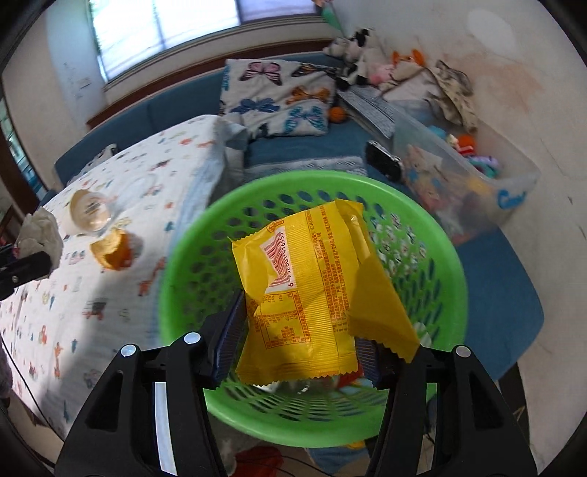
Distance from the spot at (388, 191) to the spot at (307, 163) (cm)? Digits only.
61.5
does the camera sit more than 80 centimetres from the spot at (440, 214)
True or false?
false
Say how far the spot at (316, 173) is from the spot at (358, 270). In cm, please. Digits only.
18.9
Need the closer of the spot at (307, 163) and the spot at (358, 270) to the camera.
spot at (358, 270)
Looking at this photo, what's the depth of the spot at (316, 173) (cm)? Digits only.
25.9
